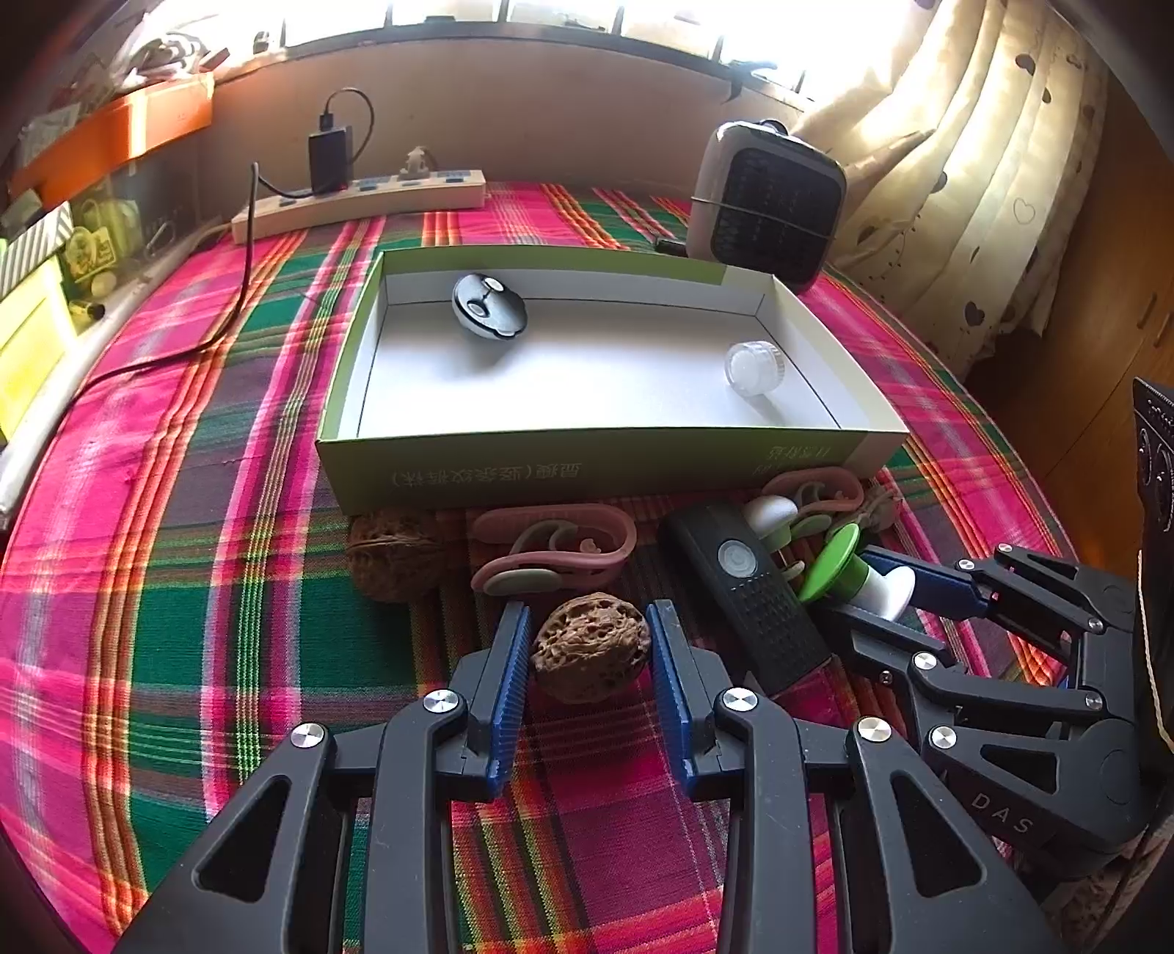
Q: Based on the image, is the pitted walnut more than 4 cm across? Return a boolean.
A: False
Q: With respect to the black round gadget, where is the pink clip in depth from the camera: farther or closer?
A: closer
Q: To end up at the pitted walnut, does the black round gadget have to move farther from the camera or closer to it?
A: closer
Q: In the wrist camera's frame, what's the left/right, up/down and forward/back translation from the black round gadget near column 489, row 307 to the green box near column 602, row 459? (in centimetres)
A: 5 right, 8 down and 5 back
